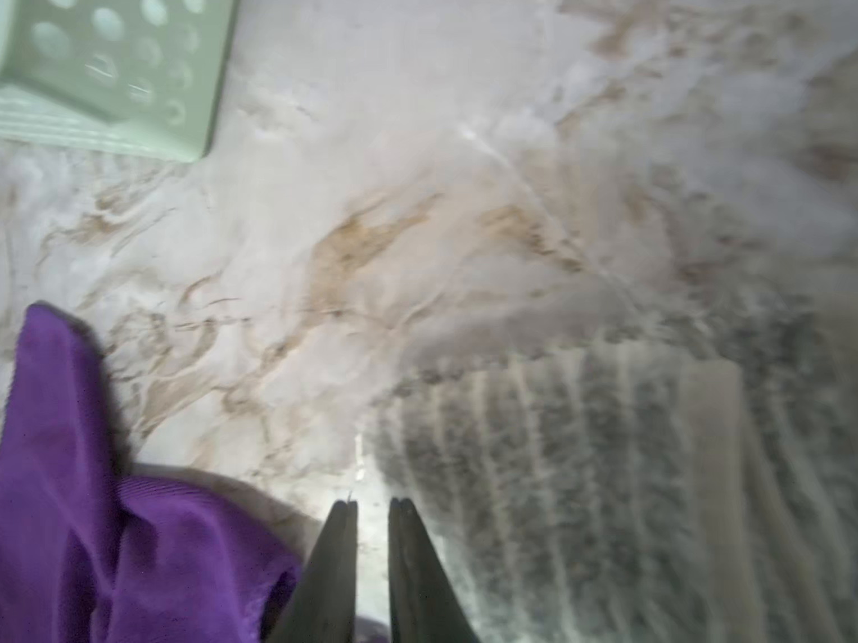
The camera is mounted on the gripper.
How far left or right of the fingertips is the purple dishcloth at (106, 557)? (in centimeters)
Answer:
Maybe 12.9 centimeters to the left.
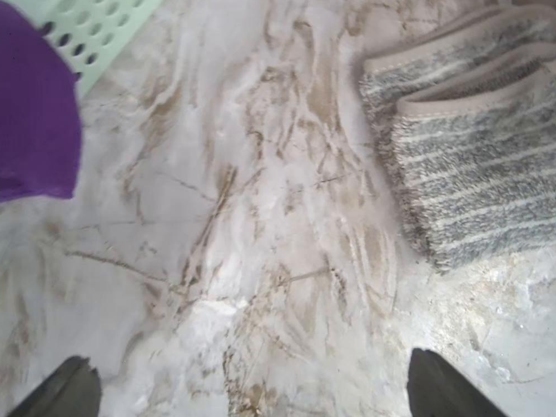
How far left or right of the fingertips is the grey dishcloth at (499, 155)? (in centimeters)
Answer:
Maybe 13.5 centimeters to the right.
